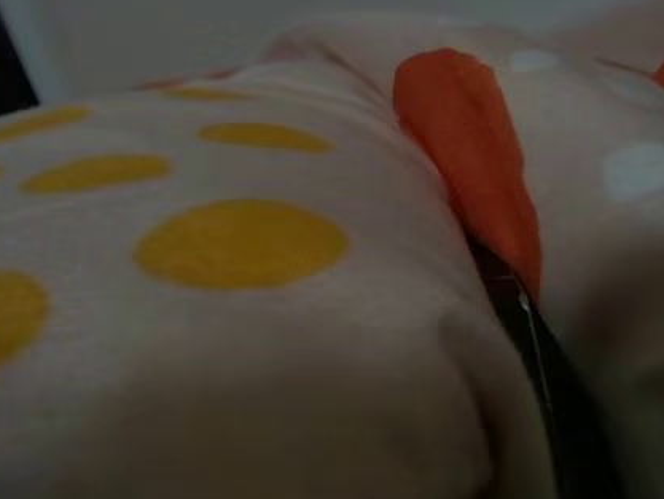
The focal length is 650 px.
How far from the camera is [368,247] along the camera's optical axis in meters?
0.067

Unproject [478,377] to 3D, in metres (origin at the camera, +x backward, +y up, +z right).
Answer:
(-0.064, -0.012, 0.014)

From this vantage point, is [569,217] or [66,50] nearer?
[569,217]

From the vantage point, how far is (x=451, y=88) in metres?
0.100

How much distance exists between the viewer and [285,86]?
112mm

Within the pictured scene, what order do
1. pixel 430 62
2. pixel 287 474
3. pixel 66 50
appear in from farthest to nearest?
pixel 66 50, pixel 430 62, pixel 287 474

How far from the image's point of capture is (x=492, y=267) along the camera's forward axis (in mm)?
87

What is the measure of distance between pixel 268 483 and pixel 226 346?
0.013m

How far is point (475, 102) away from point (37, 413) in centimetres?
6.9

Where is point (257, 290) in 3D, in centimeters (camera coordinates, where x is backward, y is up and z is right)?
(-6.5, -0.4, -0.7)

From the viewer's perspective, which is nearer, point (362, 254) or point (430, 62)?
point (362, 254)

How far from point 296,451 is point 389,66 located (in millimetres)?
75

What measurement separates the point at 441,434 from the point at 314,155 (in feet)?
0.125

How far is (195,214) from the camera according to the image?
0.067 m

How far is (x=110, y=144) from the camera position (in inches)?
3.44

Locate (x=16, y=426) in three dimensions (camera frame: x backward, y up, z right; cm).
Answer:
(-5.7, -1.4, -2.6)

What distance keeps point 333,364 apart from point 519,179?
39 mm

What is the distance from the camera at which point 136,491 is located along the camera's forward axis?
0.058 meters

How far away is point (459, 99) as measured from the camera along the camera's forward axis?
0.097 m

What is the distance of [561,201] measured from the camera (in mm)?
79

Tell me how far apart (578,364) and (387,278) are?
0.092 ft

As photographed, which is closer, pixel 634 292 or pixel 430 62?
pixel 634 292

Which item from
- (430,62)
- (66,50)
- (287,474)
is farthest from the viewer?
(66,50)
